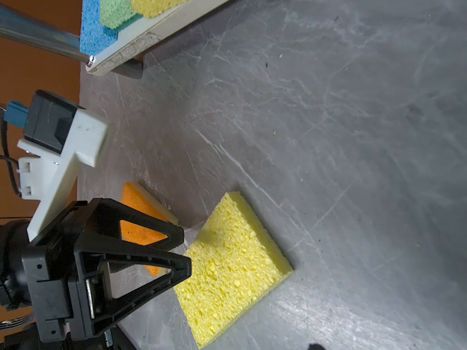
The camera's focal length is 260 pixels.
Please work out how wide the sponge is. (Unit: cm) Round it. Leave out the unit.
Answer:
8
Work out how far the sponge is from the camera's viewpoint. (Unit: cm) Round it. Leave out the unit.
Answer:
21
